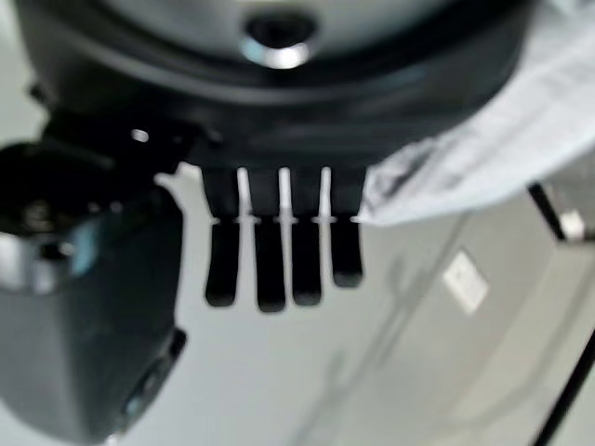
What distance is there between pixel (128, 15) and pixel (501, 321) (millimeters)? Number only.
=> 1031
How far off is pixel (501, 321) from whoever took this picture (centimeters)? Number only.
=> 81
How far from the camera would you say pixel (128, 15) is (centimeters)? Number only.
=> 4
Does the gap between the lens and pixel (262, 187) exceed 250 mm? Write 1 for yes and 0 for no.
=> 0
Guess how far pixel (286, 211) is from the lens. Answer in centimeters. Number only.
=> 17
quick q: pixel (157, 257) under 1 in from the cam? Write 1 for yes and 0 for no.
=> 0
